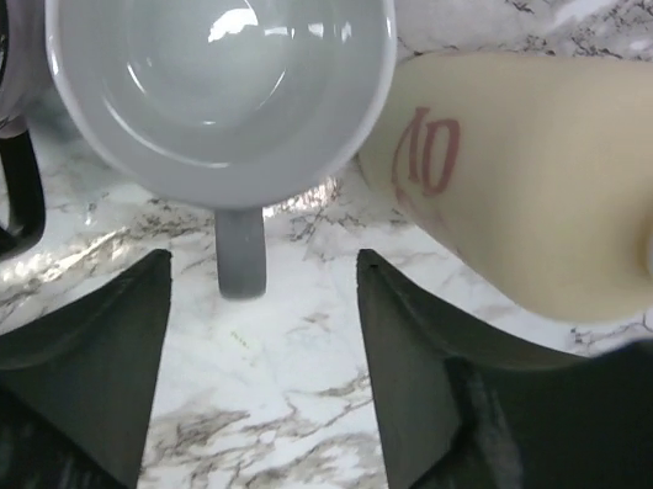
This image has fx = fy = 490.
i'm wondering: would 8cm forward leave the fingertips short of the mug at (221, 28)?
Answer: Yes.
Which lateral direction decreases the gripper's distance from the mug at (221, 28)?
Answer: Left.
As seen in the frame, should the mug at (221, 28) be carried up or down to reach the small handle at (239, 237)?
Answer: Down.
